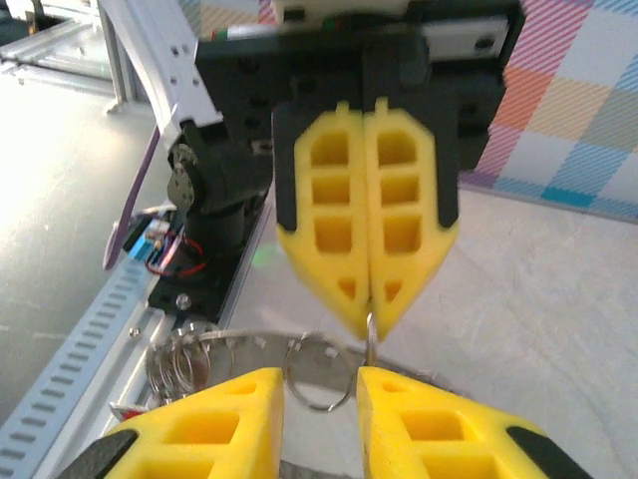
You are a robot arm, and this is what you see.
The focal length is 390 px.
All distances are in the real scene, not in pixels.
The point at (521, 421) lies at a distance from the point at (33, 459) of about 13 in.
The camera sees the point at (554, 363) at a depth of 15 in.
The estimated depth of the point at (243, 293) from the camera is 16 in.
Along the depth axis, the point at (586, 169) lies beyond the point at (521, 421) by 23 in.
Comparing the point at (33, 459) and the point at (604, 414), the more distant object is the point at (604, 414).
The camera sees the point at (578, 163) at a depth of 25 in.
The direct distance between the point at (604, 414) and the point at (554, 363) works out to 2 in.
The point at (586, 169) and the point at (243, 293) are 24 in apart.
